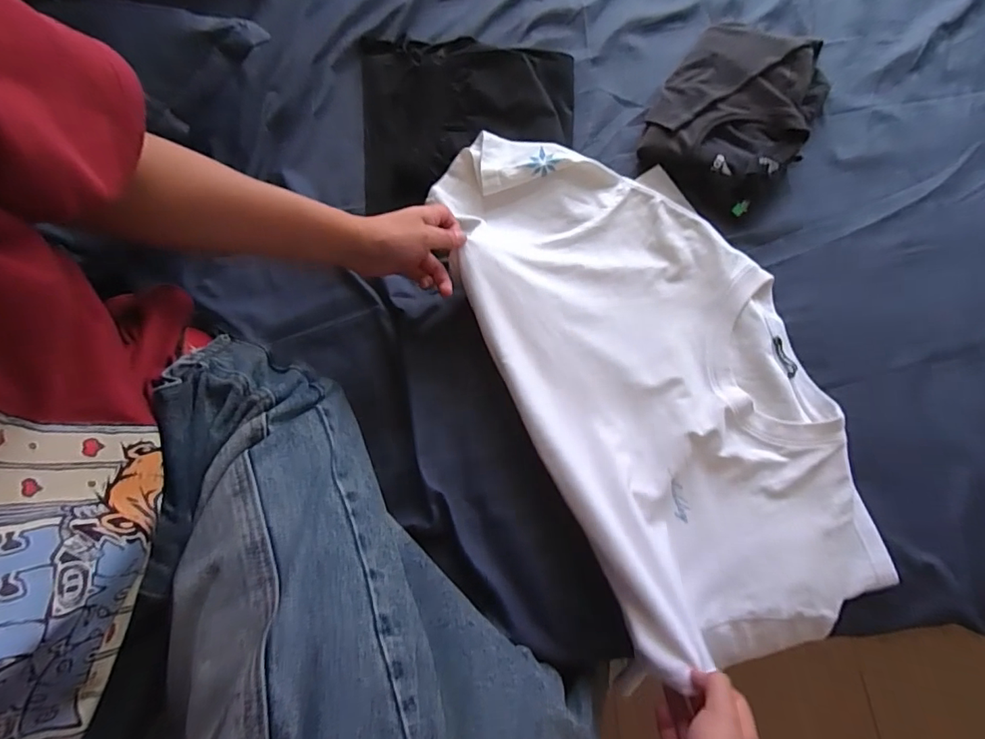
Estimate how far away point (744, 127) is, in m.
0.58
